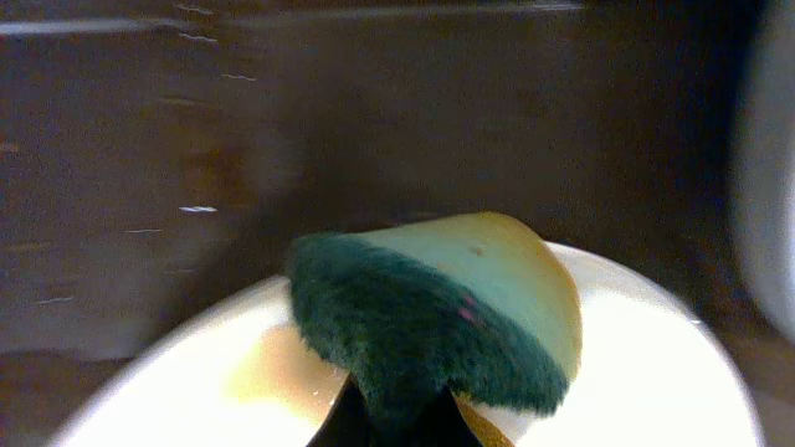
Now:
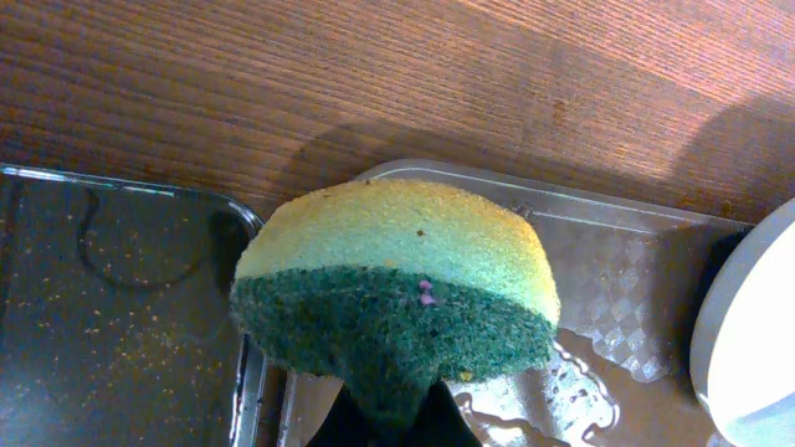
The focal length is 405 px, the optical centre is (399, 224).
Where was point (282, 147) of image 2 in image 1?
out of view
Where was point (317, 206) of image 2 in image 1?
moved
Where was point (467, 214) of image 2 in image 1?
moved
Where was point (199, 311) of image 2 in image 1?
out of view
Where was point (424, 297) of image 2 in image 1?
moved
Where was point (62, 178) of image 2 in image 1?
out of view
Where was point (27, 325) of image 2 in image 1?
out of view
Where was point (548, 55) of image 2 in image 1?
out of view
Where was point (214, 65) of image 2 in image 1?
out of view
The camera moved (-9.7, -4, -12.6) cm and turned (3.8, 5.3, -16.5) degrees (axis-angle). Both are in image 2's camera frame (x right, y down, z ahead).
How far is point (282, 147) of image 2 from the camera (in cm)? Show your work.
In image 1: out of view, so can't triangulate
Depth ≈ 17.2 cm
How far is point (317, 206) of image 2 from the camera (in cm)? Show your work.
In image 1: it moved, so can't triangulate
Depth ≈ 8.2 cm
